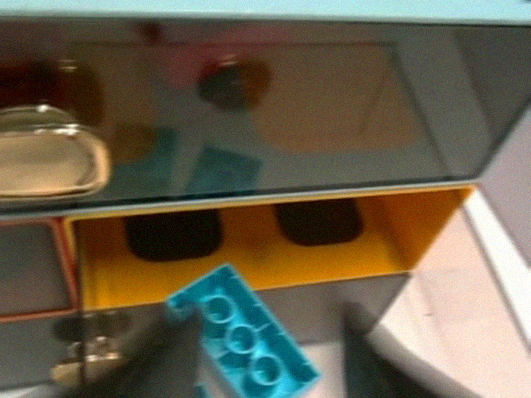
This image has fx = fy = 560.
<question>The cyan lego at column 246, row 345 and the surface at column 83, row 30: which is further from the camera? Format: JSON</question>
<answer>{"answer": "cyan lego at column 246, row 345"}</answer>
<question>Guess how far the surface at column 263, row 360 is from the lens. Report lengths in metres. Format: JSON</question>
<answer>{"answer_m": 0.220}</answer>
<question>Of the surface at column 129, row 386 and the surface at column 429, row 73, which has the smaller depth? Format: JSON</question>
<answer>{"answer": "surface at column 129, row 386"}</answer>
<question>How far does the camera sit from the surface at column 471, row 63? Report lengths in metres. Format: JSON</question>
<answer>{"answer_m": 0.174}</answer>
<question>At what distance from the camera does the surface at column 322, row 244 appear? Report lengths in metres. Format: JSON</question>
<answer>{"answer_m": 0.286}</answer>
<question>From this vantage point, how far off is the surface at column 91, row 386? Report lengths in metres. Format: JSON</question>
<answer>{"answer_m": 0.087}</answer>
